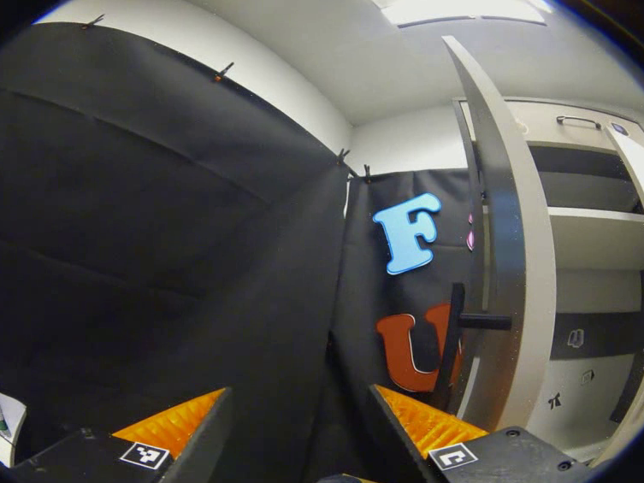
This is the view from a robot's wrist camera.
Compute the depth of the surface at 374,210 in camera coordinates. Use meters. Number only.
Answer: 1.249
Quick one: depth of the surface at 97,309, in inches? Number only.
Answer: 15.6
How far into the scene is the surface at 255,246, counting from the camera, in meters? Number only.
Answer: 0.733
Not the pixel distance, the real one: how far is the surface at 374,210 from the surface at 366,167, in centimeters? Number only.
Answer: 27.3
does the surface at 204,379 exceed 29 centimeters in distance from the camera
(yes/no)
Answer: Yes.
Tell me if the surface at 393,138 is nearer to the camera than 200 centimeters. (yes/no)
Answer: Yes.
